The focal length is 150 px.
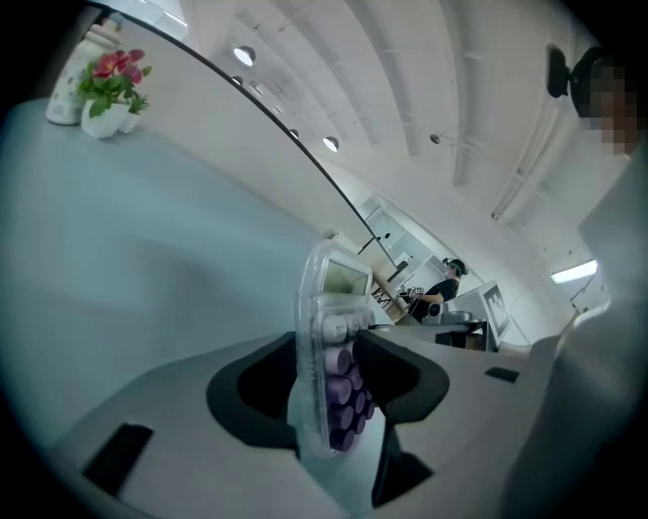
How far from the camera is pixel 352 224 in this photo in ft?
3.33

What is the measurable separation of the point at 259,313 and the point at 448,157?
431.7cm

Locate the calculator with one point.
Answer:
(331, 335)

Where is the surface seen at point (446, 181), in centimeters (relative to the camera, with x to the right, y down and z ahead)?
(302.7, -187.3, 300.1)

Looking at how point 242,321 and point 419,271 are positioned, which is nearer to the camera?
point 242,321

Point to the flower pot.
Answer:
[100,87]

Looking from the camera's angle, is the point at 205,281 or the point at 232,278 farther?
the point at 232,278

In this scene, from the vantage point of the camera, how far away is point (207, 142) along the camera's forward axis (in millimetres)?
329

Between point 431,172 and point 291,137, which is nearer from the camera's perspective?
point 291,137

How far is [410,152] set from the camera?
3363 millimetres

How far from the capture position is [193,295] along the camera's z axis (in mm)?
129

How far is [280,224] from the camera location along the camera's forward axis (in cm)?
50.5

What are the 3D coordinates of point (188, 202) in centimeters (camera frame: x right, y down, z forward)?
(-24.2, -9.8, 21.1)

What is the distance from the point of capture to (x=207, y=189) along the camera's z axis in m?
0.29

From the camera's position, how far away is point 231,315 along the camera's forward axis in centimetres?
15.1

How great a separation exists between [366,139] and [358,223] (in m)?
4.88

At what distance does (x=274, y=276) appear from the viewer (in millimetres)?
277

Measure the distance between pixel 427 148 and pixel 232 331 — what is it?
462.9 centimetres

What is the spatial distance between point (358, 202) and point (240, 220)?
486.5cm
